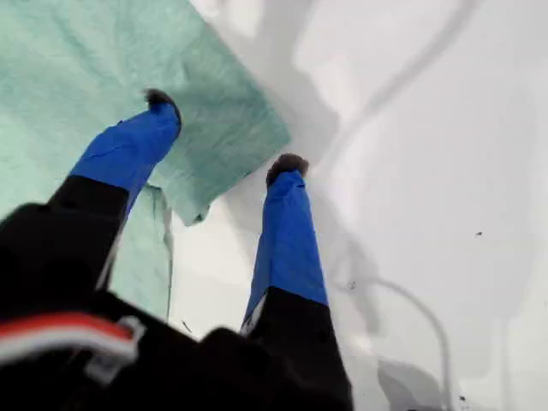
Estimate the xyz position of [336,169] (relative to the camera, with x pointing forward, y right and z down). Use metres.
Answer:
(0.199, 0.031, -0.017)

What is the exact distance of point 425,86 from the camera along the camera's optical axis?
0.559 feet

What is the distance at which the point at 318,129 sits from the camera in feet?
0.64

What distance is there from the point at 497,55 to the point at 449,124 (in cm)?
3.0

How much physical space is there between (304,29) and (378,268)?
0.12 m

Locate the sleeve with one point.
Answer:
(213, 128)

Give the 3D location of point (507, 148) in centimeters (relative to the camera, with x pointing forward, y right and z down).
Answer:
(16.7, 9.3, -2.3)

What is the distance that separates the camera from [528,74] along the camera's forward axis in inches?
6.08

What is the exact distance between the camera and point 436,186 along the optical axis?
0.18 meters

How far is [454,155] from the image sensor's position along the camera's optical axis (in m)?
0.18

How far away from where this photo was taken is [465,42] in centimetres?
15.9

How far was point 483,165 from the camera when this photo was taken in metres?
0.17

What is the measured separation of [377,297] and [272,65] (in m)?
0.13

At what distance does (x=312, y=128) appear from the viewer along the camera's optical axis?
0.19 meters
